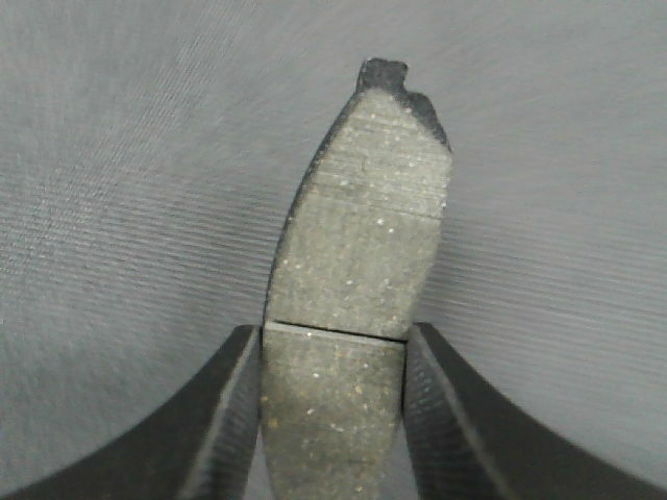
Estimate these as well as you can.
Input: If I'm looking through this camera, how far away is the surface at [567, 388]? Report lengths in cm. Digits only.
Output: 18.4
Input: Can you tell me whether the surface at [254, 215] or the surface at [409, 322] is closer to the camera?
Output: surface at [409, 322]
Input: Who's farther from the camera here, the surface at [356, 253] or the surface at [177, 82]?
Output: surface at [177, 82]
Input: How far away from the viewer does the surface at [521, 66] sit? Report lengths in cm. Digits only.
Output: 19.7
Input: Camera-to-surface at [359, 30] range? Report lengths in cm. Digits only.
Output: 20.2
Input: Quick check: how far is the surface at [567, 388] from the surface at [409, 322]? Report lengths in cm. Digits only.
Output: 10.3
